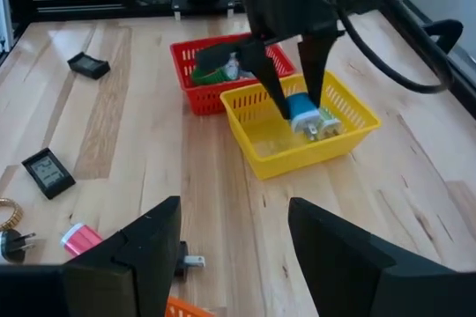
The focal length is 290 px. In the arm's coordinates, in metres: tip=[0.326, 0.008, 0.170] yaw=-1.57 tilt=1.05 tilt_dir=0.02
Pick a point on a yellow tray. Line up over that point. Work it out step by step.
Yellow tray: pixel (267, 128)
Spot straight below the gripper: (223, 314)
Gap right in the picture: about 0.064 m
Gap up in the picture: about 0.224 m
Picture right, in the arm's axes = (cos(yaw), sin(yaw)) = (cos(-1.57), sin(-1.57)) = (0.001, -1.000)
Picture up, in the arm's axes = (-sin(yaw), cos(yaw)) = (1.000, 0.001)
Move = gap right * picture right + gap up * picture up = 0.064 * (0.001, -1.000) + 0.224 * (1.000, 0.001) = (0.224, -0.064) m
Target = tip + move = (0.326, 0.008) + (0.224, -0.064) = (0.550, -0.056) m
Distance to move = sqrt(0.224^2 + (-0.064)^2) = 0.233 m
Lined up before moving (within 0.02 m)? 0.233 >= 0.02, so no
